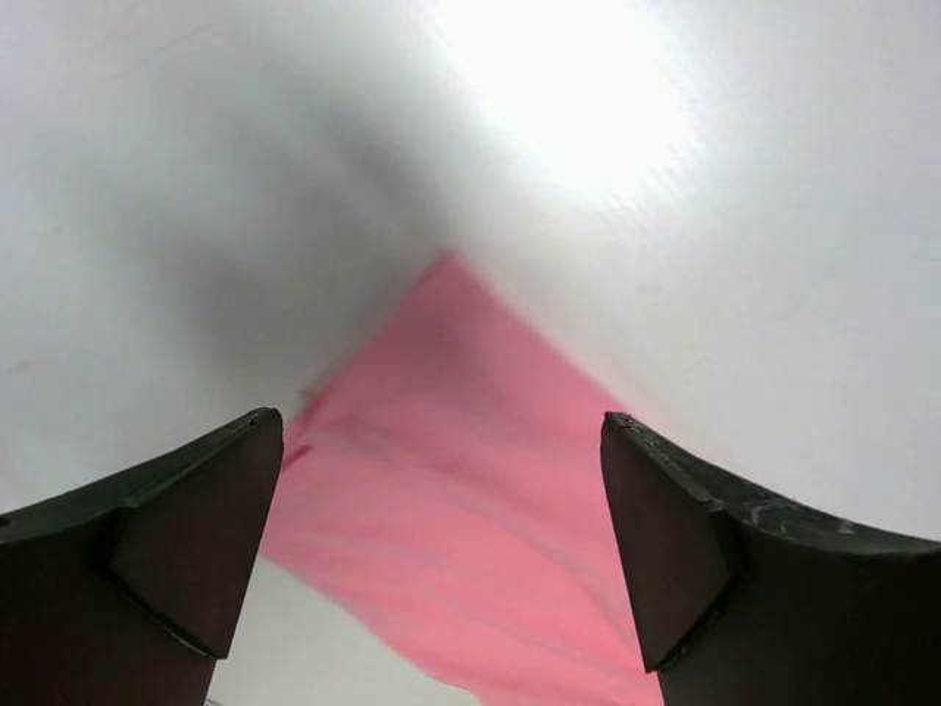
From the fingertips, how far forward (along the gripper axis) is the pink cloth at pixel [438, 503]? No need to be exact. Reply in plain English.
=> I'd say 45 millimeters.
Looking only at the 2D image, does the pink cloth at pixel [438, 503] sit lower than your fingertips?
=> Yes.
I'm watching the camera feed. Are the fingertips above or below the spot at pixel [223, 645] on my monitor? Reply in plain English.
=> In the shot, the fingertips are above the spot at pixel [223, 645].
